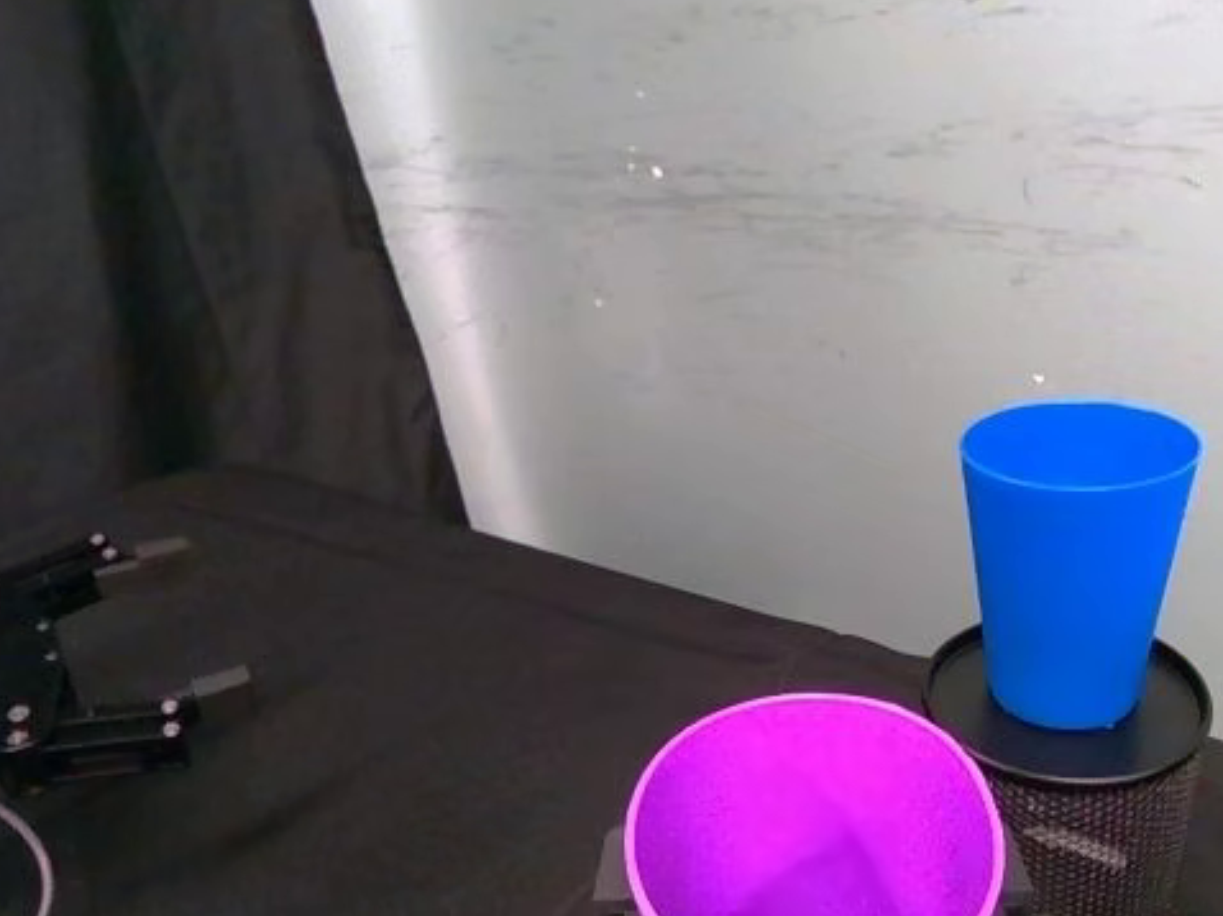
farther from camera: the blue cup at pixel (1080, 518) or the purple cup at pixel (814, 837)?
the blue cup
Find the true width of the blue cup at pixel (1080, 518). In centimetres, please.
approximately 5.2 centimetres
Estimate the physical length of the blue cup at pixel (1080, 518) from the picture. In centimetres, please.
approximately 9.5 centimetres
